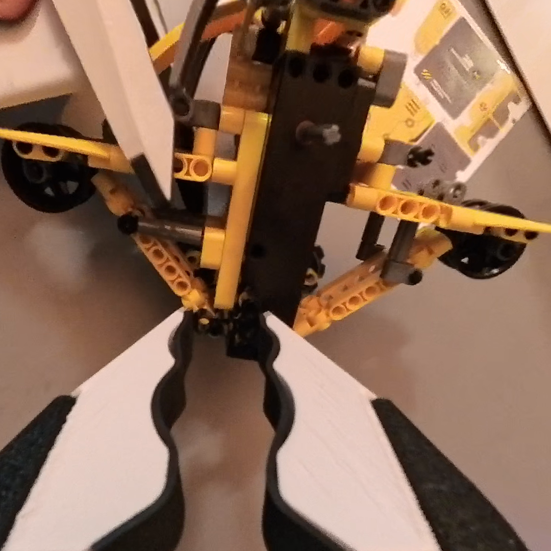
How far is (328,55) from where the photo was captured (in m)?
0.140

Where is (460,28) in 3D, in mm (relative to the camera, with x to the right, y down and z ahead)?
(113, -148, 316)

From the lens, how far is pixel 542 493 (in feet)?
0.959

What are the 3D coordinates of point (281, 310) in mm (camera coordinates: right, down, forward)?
(1, 16, 156)

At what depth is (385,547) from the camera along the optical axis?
0.059 metres

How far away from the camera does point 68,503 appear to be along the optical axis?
0.197 feet

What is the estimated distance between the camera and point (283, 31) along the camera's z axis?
13.9 centimetres

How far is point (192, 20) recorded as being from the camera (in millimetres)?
135

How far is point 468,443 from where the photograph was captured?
28.1cm

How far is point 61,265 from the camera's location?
22.1cm

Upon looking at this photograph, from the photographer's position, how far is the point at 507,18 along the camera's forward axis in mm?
322

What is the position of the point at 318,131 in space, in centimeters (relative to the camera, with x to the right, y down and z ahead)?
(1.1, -3.9, 13.6)
